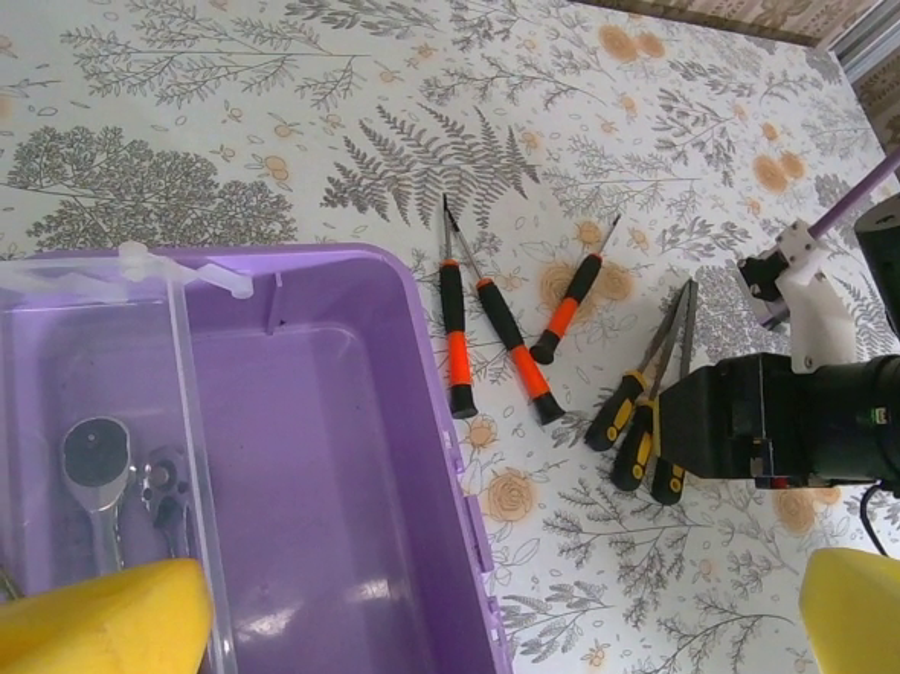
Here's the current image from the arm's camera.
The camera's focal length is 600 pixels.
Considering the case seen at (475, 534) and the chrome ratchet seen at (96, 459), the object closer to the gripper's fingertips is the case.
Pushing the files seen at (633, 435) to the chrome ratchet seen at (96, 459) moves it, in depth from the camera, closer
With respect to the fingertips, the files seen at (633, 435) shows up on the right side of the frame.
